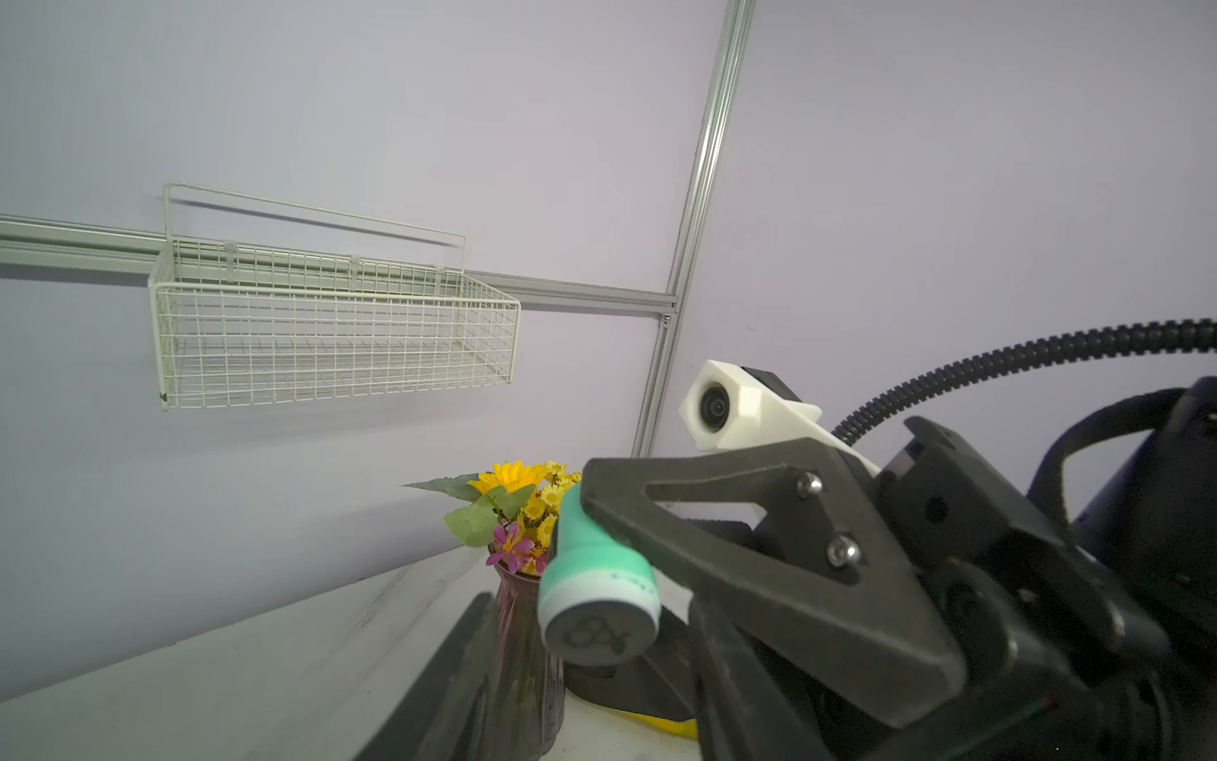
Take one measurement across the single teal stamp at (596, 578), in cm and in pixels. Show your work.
Physical size ≈ 2.4 cm
Edges: (547, 566), (659, 595)
Size in pixels = sqrt((659 - 547)^2 + (595 - 566)^2) = 116 px
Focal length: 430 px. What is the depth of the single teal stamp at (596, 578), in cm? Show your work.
Distance = focal length * physical size / size in pixels = 430 * 2.4 / 116 = 8.9 cm
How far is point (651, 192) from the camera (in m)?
0.724
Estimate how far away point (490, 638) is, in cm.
7.8
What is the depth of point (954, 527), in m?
0.099
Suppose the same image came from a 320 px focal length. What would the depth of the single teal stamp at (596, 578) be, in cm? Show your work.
Distance = focal length * physical size / size in pixels = 320 * 2.4 / 116 = 6.6 cm
